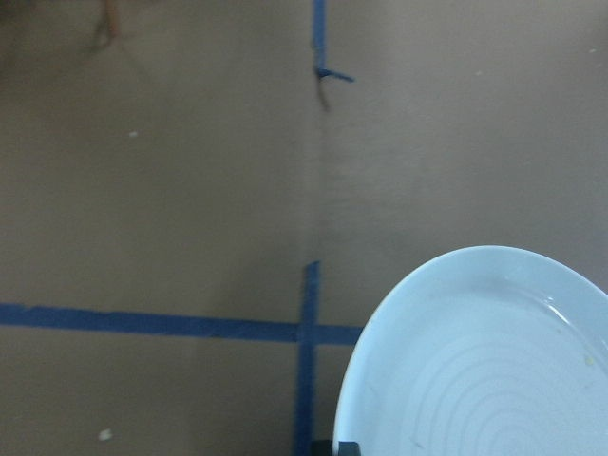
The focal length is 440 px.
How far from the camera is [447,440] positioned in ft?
0.623

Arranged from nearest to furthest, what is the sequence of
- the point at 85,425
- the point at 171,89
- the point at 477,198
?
the point at 85,425
the point at 171,89
the point at 477,198

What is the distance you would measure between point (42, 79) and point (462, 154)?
26.7 cm

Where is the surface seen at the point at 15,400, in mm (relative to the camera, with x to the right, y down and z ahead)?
(-123, 72, 186)

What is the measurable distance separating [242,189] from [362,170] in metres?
0.079

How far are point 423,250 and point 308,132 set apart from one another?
0.103 meters

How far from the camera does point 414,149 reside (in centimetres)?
29.9

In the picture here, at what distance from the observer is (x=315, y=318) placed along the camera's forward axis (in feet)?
0.767

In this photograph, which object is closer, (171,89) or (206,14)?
(171,89)

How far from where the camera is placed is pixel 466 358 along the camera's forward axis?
0.204 meters

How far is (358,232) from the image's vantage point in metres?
0.262

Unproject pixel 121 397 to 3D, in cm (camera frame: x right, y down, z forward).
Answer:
(-8.2, 7.4, 19.6)

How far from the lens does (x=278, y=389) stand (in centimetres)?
21.5

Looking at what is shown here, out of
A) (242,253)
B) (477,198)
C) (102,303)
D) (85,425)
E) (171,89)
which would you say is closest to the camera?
(85,425)

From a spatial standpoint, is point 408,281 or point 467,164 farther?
point 467,164

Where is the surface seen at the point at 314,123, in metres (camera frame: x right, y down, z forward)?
(0.007, -0.070, 0.286)

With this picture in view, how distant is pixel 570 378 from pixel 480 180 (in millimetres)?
139

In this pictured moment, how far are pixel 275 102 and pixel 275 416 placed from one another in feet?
0.612

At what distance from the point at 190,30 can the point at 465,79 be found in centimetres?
20.6

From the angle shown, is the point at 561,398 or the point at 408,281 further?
the point at 561,398

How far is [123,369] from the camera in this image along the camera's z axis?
0.201 meters

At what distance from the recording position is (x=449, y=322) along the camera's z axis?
0.206 metres

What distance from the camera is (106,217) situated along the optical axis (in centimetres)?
22.7
